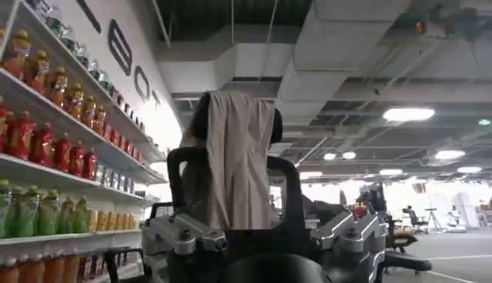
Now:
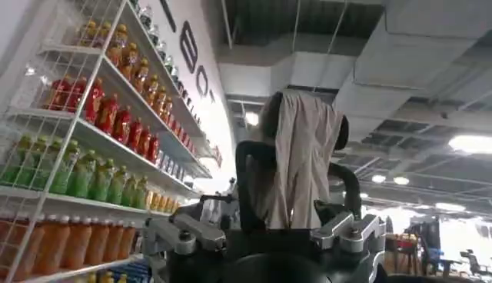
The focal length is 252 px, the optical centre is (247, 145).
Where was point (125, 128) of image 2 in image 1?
[48, 149]
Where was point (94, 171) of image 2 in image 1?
[13, 204]
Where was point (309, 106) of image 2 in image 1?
[239, 104]
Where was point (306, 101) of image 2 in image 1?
[235, 100]
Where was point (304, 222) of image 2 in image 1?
[246, 221]
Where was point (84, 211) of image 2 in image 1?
[9, 250]
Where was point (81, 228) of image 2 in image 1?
[4, 271]
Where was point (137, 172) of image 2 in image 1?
[74, 193]
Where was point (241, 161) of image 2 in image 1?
[173, 170]
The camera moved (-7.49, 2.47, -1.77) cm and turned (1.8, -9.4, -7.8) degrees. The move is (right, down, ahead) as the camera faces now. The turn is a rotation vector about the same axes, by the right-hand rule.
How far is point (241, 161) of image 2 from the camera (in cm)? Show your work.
Match in image 1: (173, 170)
Lens distortion: small
Corrected for the turn = (173, 170) rotated by (-1.8, 9.4, 7.8) degrees = (213, 170)
Disparity in x = 213 - 241 = -28 px
Pixels from centre = 213 - 247 = -34 px
Depth = (focal length * move right - pixels from centre * move ahead) / disparity = (252 * (-7.49) - (-34) * (-1.77)) / (-28) = (-1887.48 - 60.18) / (-28) = -1947.66 / (-28) = 69.6 cm
